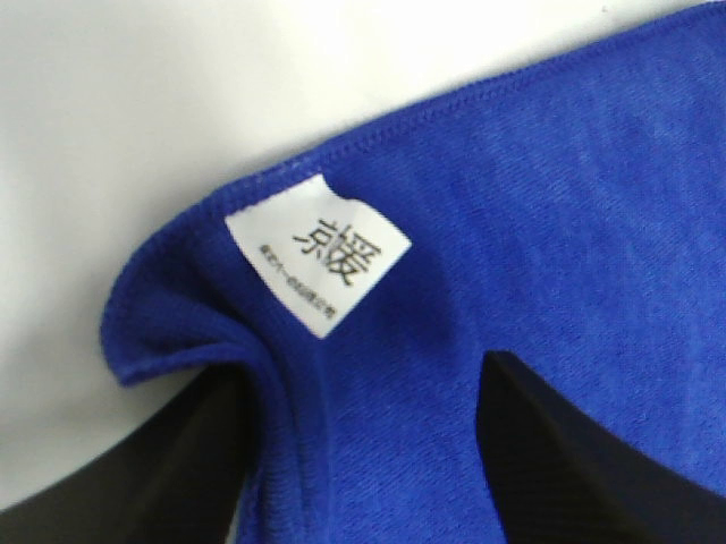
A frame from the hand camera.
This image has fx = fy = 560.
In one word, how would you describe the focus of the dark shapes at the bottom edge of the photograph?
Blurry
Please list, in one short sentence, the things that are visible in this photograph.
The photograph shows blue fabric with a white label, a pale surface, and two dark gripper fingers.
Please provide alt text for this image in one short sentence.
A close-up view of a labelled blue cloth on a pale surface, with dark gripper tips in the foreground.
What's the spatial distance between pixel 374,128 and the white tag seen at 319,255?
~33 mm.
